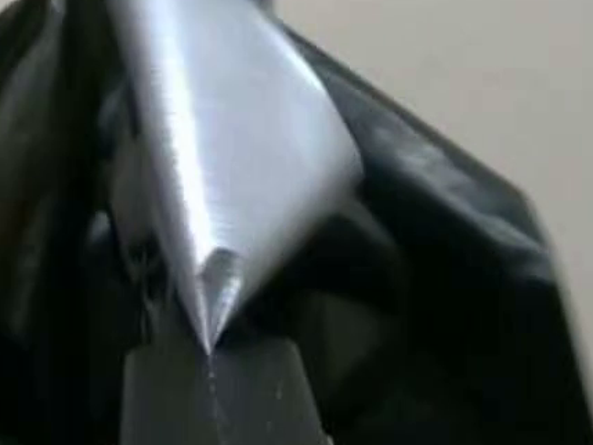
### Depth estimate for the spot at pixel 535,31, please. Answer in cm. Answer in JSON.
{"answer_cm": 35.0}

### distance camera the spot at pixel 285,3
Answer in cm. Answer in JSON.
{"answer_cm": 36.8}

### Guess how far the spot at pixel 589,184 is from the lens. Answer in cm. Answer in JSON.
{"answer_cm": 34.7}

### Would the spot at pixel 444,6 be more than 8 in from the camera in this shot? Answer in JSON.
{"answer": true}

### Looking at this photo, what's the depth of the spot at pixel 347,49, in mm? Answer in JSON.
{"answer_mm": 364}

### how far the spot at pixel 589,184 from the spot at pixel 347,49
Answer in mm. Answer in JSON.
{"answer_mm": 122}

